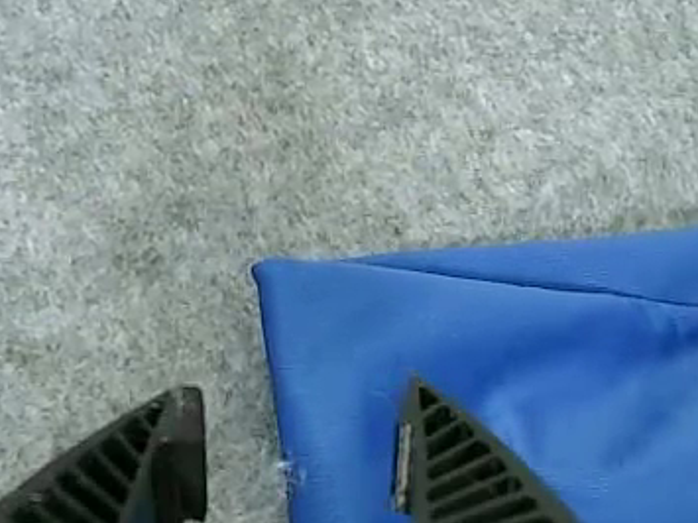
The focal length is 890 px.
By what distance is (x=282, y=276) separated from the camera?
0.20 m

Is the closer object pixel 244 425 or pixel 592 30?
pixel 244 425

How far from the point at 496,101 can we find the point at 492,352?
9.0 centimetres

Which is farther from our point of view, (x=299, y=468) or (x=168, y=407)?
(x=299, y=468)

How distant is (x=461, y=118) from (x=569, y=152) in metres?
0.03

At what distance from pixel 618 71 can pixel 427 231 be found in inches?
3.50

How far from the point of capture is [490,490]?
0.357 feet

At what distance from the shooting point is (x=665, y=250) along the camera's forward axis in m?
0.23

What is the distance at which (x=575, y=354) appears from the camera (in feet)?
0.72

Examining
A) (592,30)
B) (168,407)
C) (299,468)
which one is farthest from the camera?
(592,30)

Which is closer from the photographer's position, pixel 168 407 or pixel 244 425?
pixel 168 407

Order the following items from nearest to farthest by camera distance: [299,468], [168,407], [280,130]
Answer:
[168,407] < [299,468] < [280,130]

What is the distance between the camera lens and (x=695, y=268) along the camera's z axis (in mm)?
233

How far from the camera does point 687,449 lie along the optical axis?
0.22 meters

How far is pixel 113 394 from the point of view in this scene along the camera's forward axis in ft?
0.67

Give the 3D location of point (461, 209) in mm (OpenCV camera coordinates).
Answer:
(30, -14, 252)

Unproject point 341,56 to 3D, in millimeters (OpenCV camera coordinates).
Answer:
(-2, -58, 255)

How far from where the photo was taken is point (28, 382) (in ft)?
0.65

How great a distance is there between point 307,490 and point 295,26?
132 millimetres

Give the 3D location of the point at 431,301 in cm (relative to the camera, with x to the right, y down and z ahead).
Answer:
(1.8, 0.9, 20.5)

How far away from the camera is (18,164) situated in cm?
21.3

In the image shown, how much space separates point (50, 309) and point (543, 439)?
0.390 feet
